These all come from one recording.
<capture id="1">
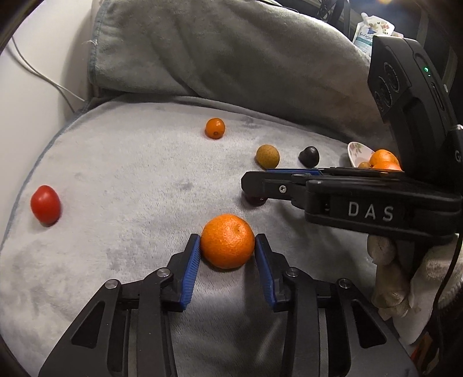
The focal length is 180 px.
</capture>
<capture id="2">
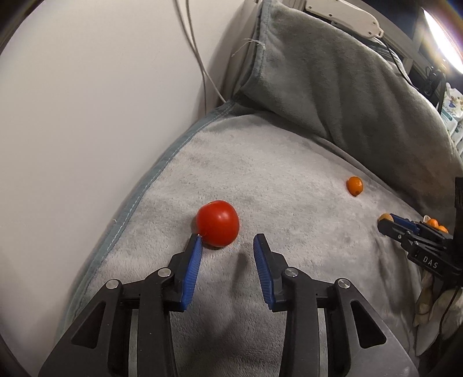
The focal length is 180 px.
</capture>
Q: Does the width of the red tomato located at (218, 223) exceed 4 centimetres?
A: no
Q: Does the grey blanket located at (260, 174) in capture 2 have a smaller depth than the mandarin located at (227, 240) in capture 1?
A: no
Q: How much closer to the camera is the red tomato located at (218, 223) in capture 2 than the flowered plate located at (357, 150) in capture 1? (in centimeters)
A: 13.9 centimetres
